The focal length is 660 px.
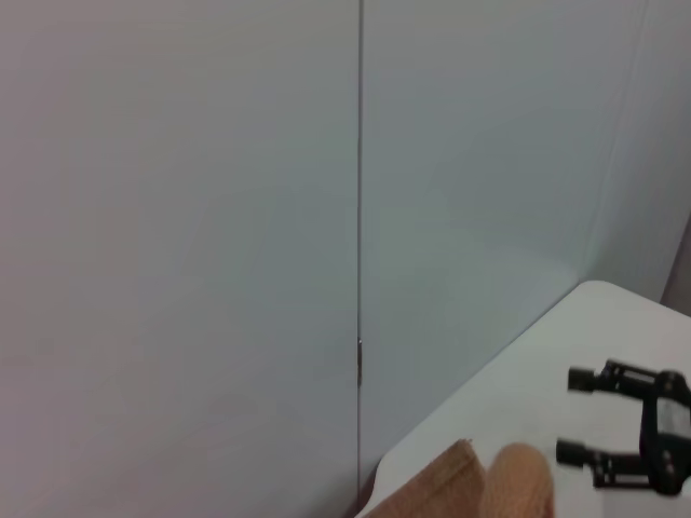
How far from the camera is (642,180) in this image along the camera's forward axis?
0.828 meters

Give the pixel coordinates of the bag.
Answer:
[432,490]

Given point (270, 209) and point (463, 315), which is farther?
point (463, 315)

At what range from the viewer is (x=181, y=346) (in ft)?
1.165

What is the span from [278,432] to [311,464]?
0.067 m

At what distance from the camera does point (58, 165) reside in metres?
0.267

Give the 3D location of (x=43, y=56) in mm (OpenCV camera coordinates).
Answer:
(-109, -76, 246)

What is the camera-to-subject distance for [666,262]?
109.1cm

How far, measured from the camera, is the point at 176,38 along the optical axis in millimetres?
283

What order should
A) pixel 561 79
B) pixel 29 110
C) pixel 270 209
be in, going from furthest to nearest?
pixel 561 79
pixel 270 209
pixel 29 110

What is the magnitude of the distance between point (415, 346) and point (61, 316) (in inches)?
12.79

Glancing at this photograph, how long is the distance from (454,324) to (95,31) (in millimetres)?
417

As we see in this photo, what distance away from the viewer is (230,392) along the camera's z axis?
0.400 meters

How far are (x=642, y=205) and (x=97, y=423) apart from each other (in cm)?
76.3

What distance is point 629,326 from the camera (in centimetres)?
73.9

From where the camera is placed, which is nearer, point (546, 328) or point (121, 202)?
point (121, 202)

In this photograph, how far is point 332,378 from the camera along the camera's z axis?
0.478 m

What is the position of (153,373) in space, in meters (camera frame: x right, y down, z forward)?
(-0.097, 0.059, 0.348)
